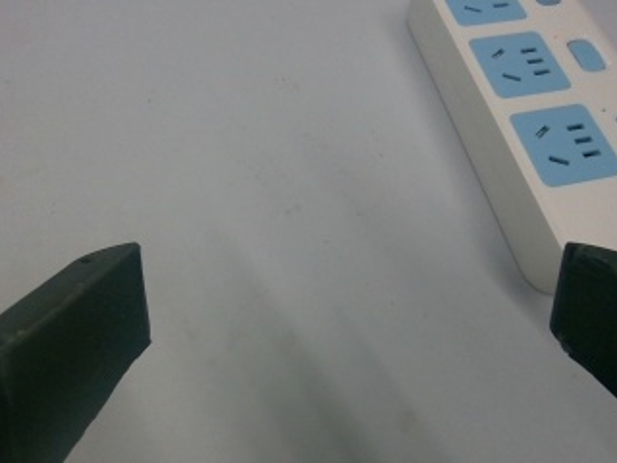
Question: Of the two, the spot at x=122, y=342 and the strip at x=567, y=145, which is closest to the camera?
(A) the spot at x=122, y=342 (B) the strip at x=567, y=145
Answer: A

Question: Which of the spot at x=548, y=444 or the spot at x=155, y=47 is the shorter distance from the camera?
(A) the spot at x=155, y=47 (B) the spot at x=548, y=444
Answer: B

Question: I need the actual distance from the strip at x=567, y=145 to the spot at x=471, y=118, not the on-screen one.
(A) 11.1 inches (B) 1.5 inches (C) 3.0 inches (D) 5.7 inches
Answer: B

